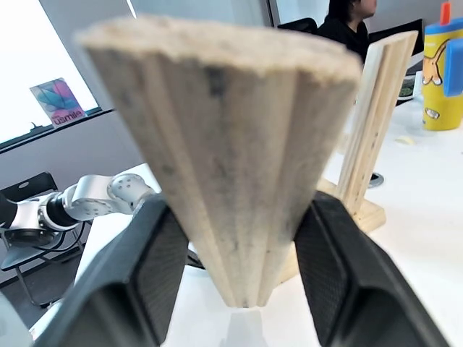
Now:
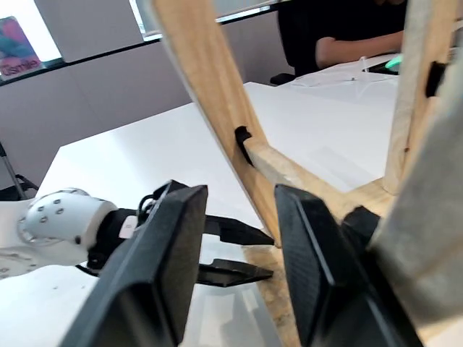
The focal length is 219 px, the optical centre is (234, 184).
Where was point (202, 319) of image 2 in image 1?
[204, 271]
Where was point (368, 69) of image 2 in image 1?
hidden
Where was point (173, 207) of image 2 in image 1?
on the gripper
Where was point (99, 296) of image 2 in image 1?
on the gripper
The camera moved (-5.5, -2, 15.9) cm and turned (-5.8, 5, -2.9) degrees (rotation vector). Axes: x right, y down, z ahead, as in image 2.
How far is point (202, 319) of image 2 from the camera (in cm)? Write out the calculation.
Match in image 1: (204, 271)
Lens distortion: small
With the camera's turn undone = (204, 271) rotated by (5.8, -5, 2.9) degrees = (182, 245)
Disparity in y = 245 - 319 = -74 px
Pixels from centre = 245 - 184 = 61 px
Depth = (focal length * move down - pixels from centre * move ahead) / disparity = (219 * (-2) - 61 * 15.9) / (-74) = (-438 - 969.9) / (-74) = -1407.9 / (-74) = 19.0 cm
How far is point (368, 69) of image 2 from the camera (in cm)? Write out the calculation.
Match in image 1: hidden, so can't triangulate
Estimated depth ~ 61.5 cm
